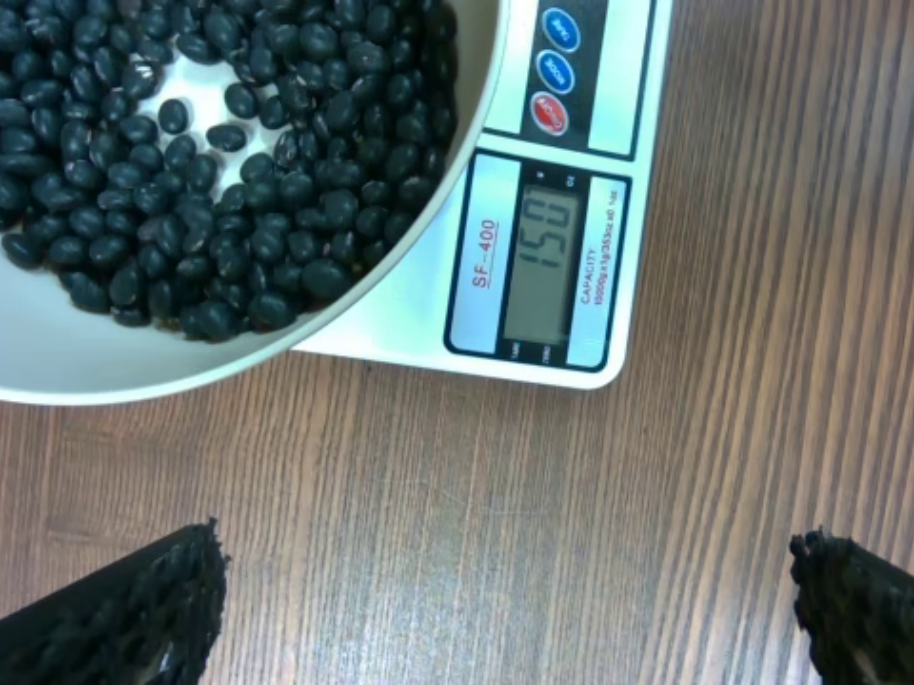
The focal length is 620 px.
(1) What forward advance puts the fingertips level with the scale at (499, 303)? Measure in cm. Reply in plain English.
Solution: Along the gripper's pointing direction, the scale at (499, 303) lies ahead of the fingertips by 11.7 centimeters.
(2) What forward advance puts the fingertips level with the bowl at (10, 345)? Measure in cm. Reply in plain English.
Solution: Along the gripper's pointing direction, the bowl at (10, 345) lies ahead of the fingertips by 5.2 centimeters.
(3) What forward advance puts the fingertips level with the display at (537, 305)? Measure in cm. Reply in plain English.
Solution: Along the gripper's pointing direction, the display at (537, 305) lies ahead of the fingertips by 11.9 centimeters.
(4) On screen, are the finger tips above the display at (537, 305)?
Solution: No.
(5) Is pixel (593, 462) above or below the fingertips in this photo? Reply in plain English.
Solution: Pixel (593, 462) appears above the fingertips in the photo.
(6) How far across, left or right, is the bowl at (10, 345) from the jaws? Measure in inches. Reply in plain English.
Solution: Compared with the fingertips, the bowl at (10, 345) sits off to the side by 4.5 inches to the left.
